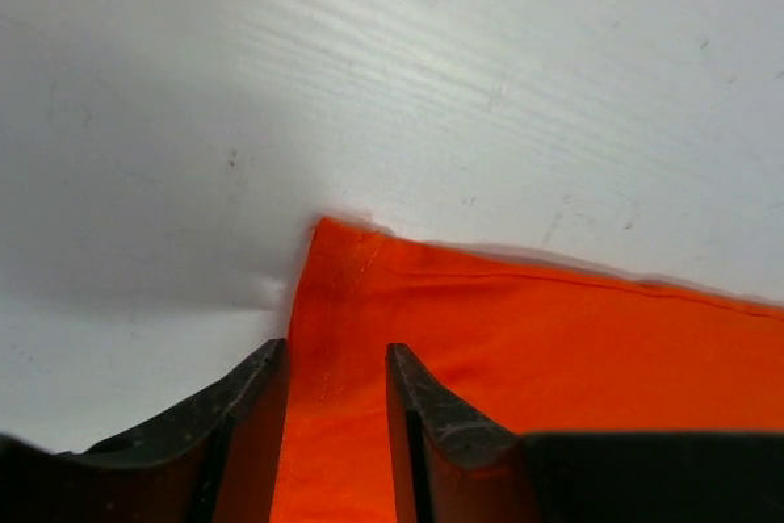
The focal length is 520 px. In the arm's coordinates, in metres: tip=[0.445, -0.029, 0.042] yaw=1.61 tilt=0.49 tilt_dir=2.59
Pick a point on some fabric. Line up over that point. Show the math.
Fabric: pixel (552, 350)
Where the gripper would land: (316, 312)
Gap right in the image ~ 0.096 m
Gap up in the image ~ -0.032 m
Image right, in the arm's axes = (cos(yaw), sin(yaw)) = (cos(1.61), sin(1.61)) = (-0.039, 0.999)
Image up, in the arm's axes = (-sin(yaw), cos(yaw)) = (-0.999, -0.039)
Move = gap right * image right + gap up * image up = 0.096 * (-0.039, 0.999) + (-0.032) * (-0.999, -0.039) = (0.028, 0.097) m
New position = tip + move = (0.445, -0.029) + (0.028, 0.097) = (0.473, 0.068) m
Distance to move = sqrt(0.028**2 + 0.097**2) = 0.101 m
Already lined up (within 0.02 m)? 0.101 >= 0.02, so no
